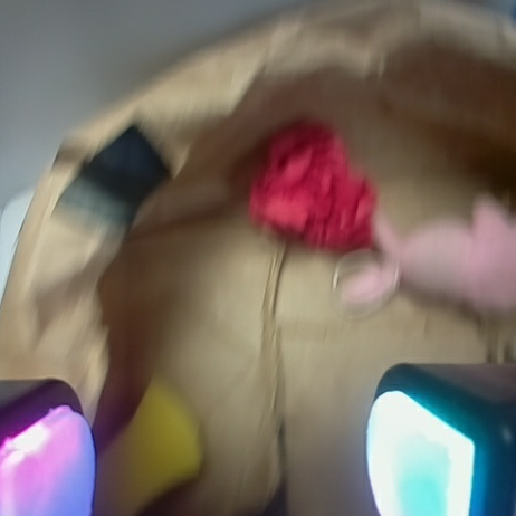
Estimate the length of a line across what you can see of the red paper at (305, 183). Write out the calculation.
Actual size ≈ 5.7 cm
Endpoints: (254, 175), (374, 195)
Size in pixels = √((374 − 254)² + (195 − 175)²) = 122 px
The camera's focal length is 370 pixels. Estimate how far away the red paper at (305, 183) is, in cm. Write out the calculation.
Depth = focal length × actual size / size in pixels = 370 × 5.7 / 122 = 17.3 cm
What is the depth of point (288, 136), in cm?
18.0
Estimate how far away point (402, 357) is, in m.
0.183
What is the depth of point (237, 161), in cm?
19.8
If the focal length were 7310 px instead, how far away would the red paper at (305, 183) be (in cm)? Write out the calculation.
Depth = focal length × actual size / size in pixels = 7310 × 5.7 / 122 = 341.5 cm
